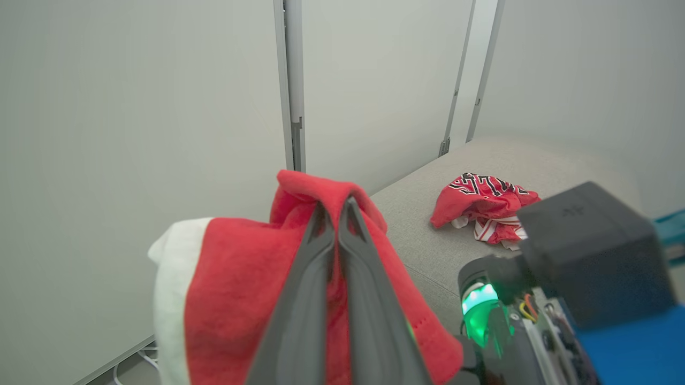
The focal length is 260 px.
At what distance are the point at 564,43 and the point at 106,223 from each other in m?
1.57

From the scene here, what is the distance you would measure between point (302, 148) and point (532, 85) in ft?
3.60

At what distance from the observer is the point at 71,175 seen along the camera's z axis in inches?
15.93

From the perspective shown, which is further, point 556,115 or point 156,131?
point 556,115

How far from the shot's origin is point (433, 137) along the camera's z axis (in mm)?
1406

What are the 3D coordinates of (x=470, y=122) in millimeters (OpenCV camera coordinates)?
(704, -341, 1424)

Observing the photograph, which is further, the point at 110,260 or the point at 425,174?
the point at 425,174

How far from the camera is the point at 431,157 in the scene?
147.7 centimetres

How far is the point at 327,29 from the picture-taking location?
67.6 centimetres

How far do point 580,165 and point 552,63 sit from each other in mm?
535

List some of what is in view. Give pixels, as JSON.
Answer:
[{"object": "soft red white-trimmed garment", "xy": [235, 267]}]

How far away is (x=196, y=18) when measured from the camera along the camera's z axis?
462mm

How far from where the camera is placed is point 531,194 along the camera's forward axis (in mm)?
475

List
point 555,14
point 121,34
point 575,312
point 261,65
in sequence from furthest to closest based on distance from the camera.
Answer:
point 555,14 → point 261,65 → point 121,34 → point 575,312

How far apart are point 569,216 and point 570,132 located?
4.569 feet

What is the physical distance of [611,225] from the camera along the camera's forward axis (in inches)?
2.44

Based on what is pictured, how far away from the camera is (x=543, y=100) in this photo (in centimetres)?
112.8

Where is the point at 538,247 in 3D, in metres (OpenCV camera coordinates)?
(0.055, 0.018, 0.072)
